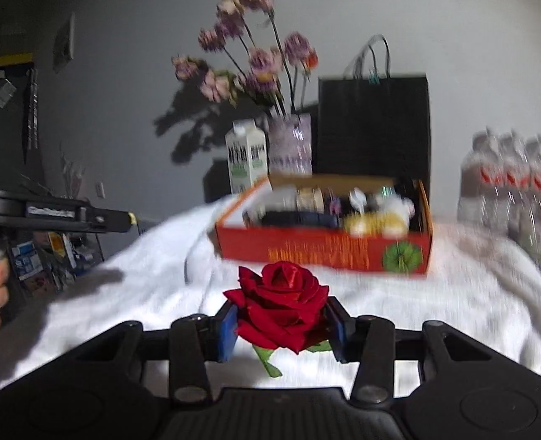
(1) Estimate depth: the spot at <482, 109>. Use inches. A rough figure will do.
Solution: 21 inches.
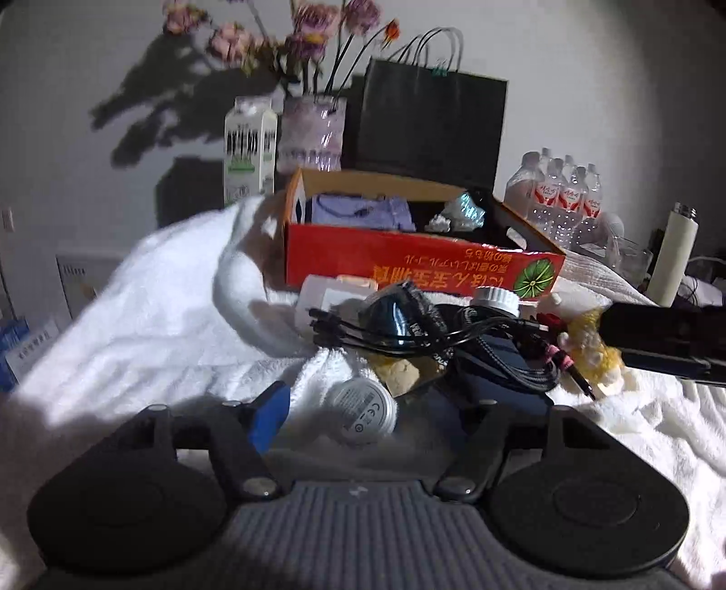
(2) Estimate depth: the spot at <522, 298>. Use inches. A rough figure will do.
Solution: 15 inches.
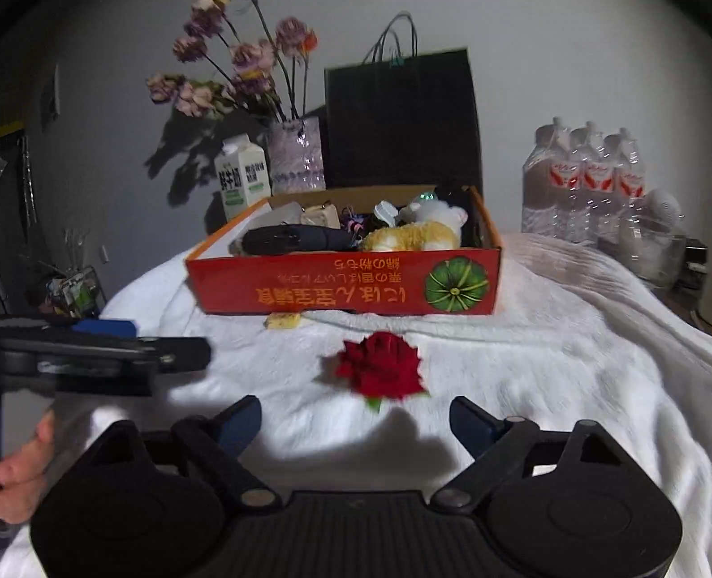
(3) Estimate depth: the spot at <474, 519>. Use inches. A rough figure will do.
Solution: 2 inches.
